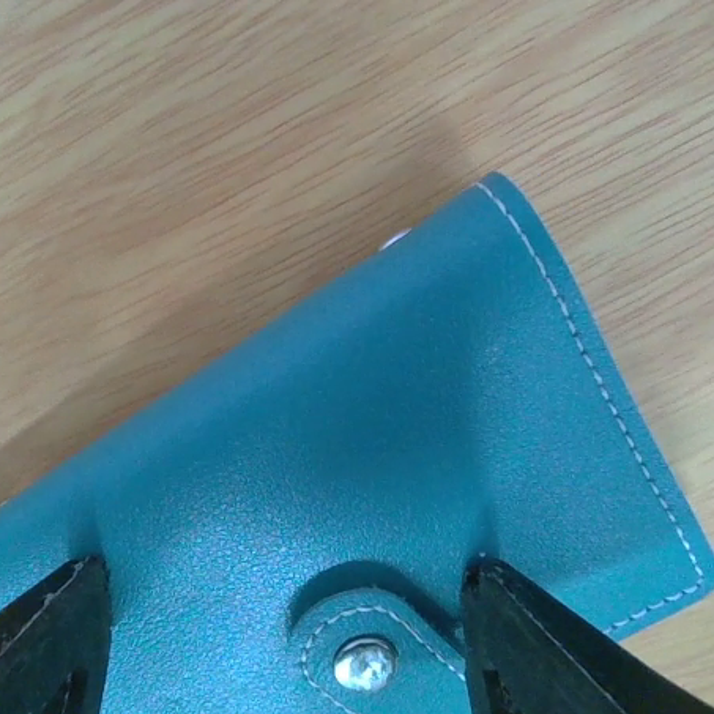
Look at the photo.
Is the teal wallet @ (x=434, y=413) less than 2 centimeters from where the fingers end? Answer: No.
